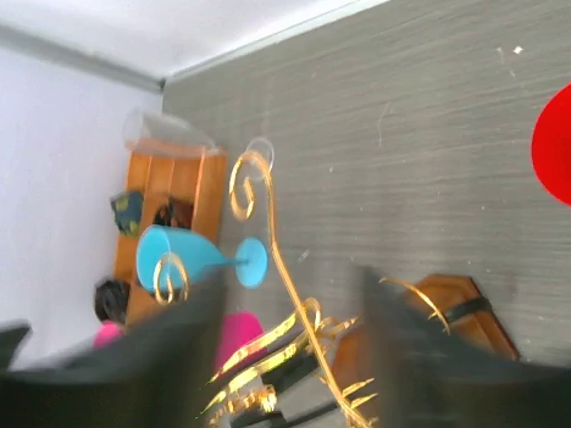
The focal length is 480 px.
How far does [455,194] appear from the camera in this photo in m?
0.507

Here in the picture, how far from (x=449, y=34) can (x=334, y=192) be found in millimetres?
232

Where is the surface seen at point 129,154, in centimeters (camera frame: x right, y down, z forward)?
(-32.2, -12.4, 100.3)

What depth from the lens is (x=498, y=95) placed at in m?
0.485

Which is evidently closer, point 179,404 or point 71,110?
point 179,404

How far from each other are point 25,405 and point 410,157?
1.772 feet

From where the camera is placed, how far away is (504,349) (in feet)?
1.448

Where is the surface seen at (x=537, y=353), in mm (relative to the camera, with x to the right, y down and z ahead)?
(232, 128, 432)

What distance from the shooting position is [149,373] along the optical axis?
0.073 m

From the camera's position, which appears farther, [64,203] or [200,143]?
[64,203]

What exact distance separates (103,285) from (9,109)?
1.174 feet

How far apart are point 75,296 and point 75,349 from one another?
0.333 ft

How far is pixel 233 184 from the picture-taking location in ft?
2.543

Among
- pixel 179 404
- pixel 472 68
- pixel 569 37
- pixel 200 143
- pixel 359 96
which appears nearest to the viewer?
pixel 179 404

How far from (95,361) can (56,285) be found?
92.7 cm

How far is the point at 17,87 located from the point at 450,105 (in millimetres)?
743

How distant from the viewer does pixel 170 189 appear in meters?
0.848

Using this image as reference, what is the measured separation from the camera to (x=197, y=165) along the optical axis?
0.848 m

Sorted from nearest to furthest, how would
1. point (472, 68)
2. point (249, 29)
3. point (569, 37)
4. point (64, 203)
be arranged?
point (569, 37)
point (472, 68)
point (249, 29)
point (64, 203)

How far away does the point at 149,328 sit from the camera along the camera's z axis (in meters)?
0.093

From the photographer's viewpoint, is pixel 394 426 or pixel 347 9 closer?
pixel 394 426

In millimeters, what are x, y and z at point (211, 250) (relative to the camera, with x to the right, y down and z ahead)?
(-99, 49, 649)

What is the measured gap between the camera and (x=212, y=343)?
0.404 ft
